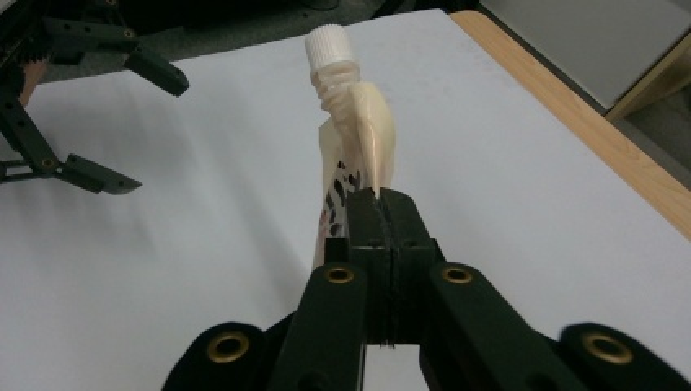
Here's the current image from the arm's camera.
Query: Is it the point at (79, 101) or the point at (191, 243) that's farther from the camera?
Result: the point at (79, 101)
Query: Can you tell me which is farther away, the point at (256, 18) or the point at (310, 173)?
Result: the point at (256, 18)
Query: distance from camera to the point at (506, 100)?
Result: 38.4 cm
Query: In three-dimensional space, how far apart are the point at (580, 178) and the point at (310, 173)?
Result: 25.6 cm
Query: I'd like the distance from the camera to the point at (580, 178).
Result: 33.5 cm
Query: Please tell me the depth of the point at (365, 162) as seen from the camera.
Result: 10.4 cm
